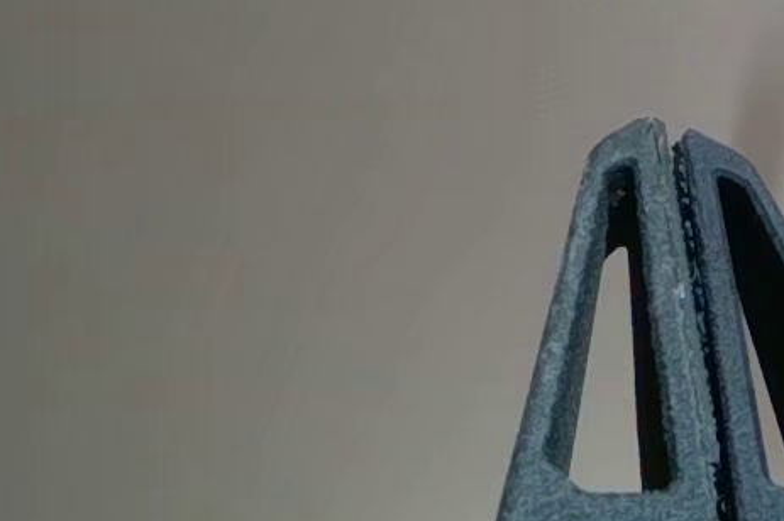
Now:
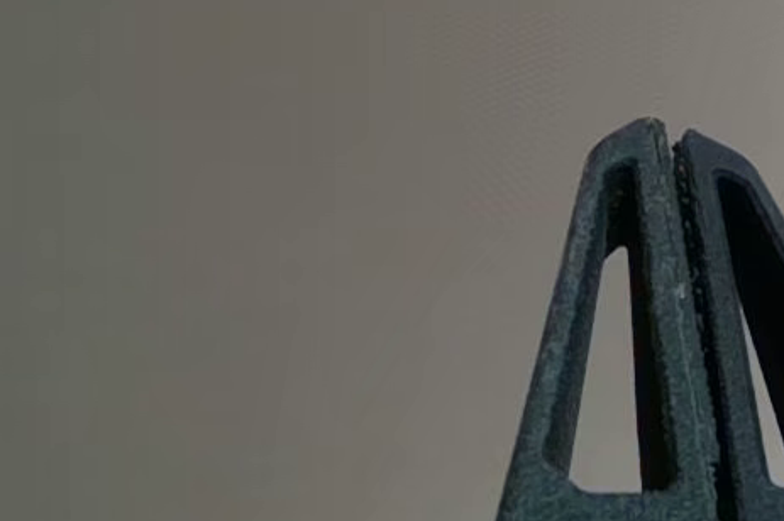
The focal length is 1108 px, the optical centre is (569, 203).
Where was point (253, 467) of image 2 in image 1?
[29, 474]
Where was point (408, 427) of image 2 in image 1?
[182, 431]
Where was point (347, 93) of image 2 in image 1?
[52, 102]
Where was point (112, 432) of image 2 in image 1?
out of view
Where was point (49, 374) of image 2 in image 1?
out of view
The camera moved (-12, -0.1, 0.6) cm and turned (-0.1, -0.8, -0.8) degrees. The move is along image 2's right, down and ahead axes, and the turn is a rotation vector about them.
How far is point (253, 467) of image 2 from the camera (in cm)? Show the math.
In image 1: (29, 474)
Lens distortion: small
With the camera's turn undone = (29, 474) rotated by (0.1, 0.8, 0.8) degrees = (45, 463)
Parallax in x = 45 - 253 = -208 px
Pixels from centre = 45 - 569 = -524 px
Depth = (focal length * move right - pixels from centre * move ahead) / parallax = (1108 * (-12) - (-524) * 0.6) / (-208) = (-13296 - (-314.4)) / (-208) = -12981.6 / (-208) = 62.4 cm
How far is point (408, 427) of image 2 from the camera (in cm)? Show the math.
In image 1: (182, 431)
Lens distortion: small
With the camera's turn undone = (182, 431) rotated by (0.1, 0.8, 0.8) degrees = (196, 423)
Parallax in x = 196 - 408 = -212 px
Pixels from centre = 196 - 569 = -373 px
Depth = (focal length * move right - pixels from centre * move ahead) / parallax = (1108 * (-12) - (-373) * 0.6) / (-212) = (-13296 - (-223.8)) / (-212) = -13072.2 / (-212) = 61.7 cm
